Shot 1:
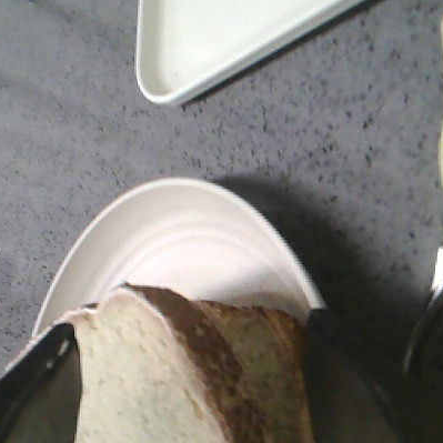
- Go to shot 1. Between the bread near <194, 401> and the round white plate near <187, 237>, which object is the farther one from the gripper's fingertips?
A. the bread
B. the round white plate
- B. the round white plate
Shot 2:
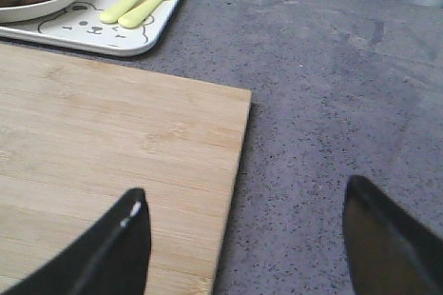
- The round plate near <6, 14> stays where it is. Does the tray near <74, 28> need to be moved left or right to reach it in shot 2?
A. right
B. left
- B. left
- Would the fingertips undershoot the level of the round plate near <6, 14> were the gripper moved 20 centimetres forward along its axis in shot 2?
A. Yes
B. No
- A. Yes
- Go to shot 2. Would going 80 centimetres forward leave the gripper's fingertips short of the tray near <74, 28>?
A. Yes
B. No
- B. No
